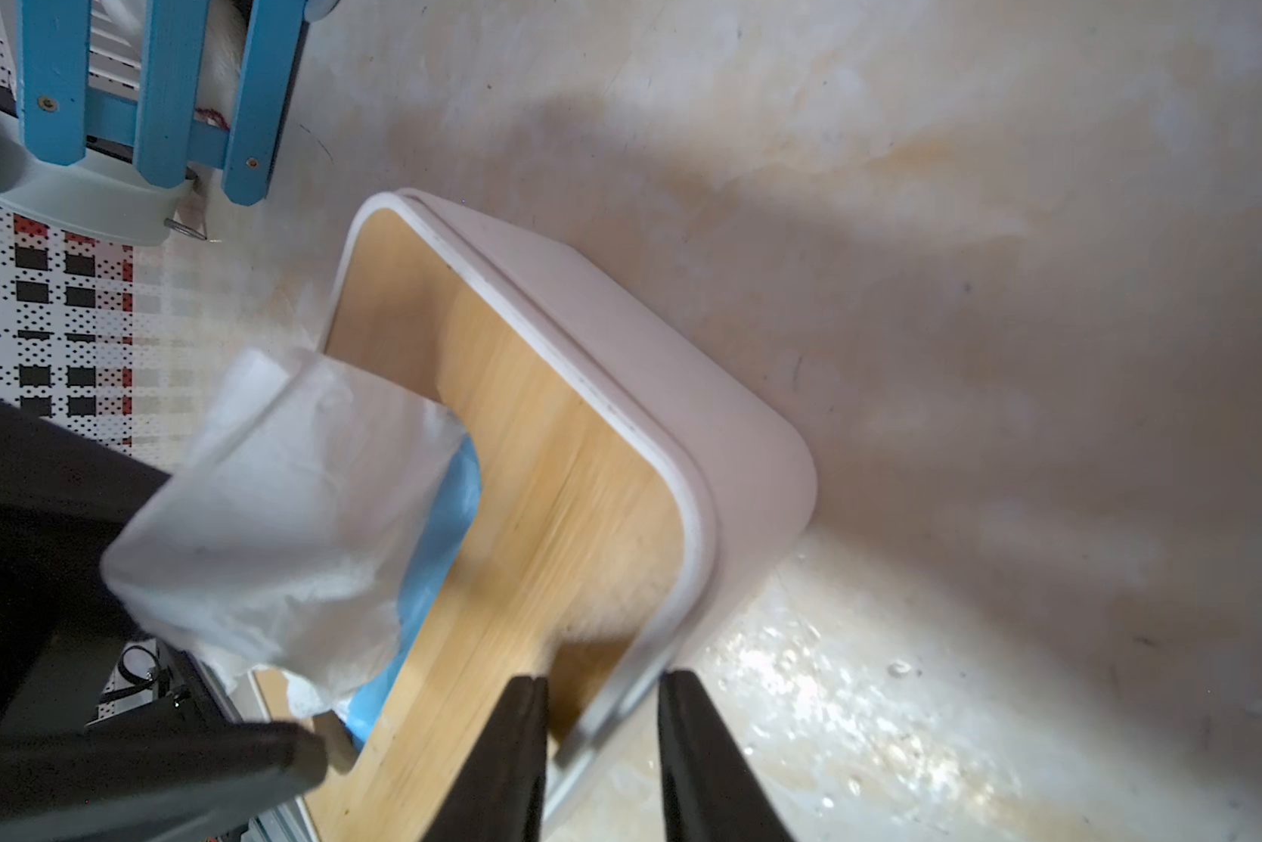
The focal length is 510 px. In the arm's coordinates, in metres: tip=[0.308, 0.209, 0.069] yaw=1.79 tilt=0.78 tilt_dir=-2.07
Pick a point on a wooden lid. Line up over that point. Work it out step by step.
Wooden lid: at (557, 480)
Going straight down, the gripper lands at: (600, 713)
Gap right in the picture ≈ -0.007 m
Gap up in the picture ≈ 0.041 m
Picture right, in the arm's axes = (cos(yaw), sin(yaw)) = (cos(1.79), sin(1.79)) = (-0.217, 0.976)
Picture up, in the arm's axes = (-sin(yaw), cos(yaw)) = (-0.976, -0.217)
Move = gap right · picture right + gap up · picture up = -0.007 · (-0.217, 0.976) + 0.041 · (-0.976, -0.217) = (-0.038, -0.016) m
New position = tip + move = (0.308, 0.209) + (-0.038, -0.016) = (0.270, 0.193) m
Distance to move = √((-0.038)² + (-0.016)²) = 0.041 m
Lined up before moving (within 0.02 m)? 0.041 ≥ 0.02, so no
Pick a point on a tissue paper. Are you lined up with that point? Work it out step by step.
Tissue paper: at (290, 512)
Going straight down, the gripper lands at: (600, 713)
Gap right in the picture ≈ -0.051 m
Gap up in the picture ≈ 0.035 m
Picture right, in the arm's axes = (cos(yaw), sin(yaw)) = (cos(1.79), sin(1.79)) = (-0.217, 0.976)
Picture up, in the arm's axes = (-sin(yaw), cos(yaw)) = (-0.976, -0.217)
Move = gap right · picture right + gap up · picture up = -0.051 · (-0.217, 0.976) + 0.035 · (-0.976, -0.217) = (-0.023, -0.057) m
New position = tip + move = (0.308, 0.209) + (-0.023, -0.057) = (0.285, 0.152) m
Distance to move = √((-0.023)² + (-0.057)²) = 0.061 m
Lined up (within 0.02 m)? 0.061 ≥ 0.02, so no
